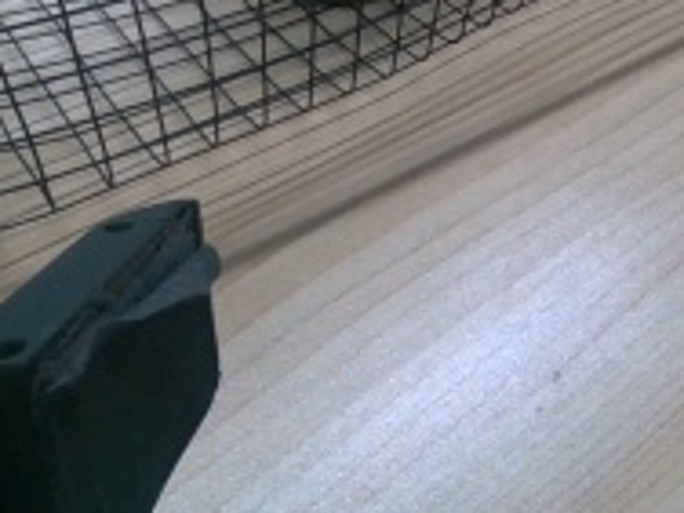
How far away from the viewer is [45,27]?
23.8cm

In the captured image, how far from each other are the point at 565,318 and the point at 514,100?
7.5 centimetres

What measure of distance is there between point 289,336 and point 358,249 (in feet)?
0.094

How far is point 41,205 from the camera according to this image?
0.201 metres

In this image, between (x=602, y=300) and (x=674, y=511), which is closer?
(x=674, y=511)

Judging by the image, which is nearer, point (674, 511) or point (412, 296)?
point (674, 511)

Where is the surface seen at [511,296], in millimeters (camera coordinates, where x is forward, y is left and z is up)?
(187, -41, -10)

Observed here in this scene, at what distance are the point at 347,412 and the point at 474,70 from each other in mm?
116

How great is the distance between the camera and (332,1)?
0.809 ft

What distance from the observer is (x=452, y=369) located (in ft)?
0.577

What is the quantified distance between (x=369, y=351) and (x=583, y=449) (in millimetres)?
52

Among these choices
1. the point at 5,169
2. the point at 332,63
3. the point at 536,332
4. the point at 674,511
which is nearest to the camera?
the point at 674,511

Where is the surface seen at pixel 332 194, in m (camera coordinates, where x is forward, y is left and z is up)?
(0.205, 0.001, 0.016)

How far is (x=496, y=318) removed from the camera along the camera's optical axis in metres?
0.183

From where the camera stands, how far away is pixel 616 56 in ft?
0.788

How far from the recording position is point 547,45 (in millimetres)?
242

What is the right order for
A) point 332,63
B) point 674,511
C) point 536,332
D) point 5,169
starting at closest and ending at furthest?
point 674,511 < point 536,332 < point 5,169 < point 332,63

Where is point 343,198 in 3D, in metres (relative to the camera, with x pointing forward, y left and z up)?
(0.204, -0.001, 0.015)

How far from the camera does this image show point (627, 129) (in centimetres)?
22.1

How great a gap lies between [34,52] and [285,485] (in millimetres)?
142

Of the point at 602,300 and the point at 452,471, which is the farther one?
the point at 602,300

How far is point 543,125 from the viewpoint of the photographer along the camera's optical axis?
221mm
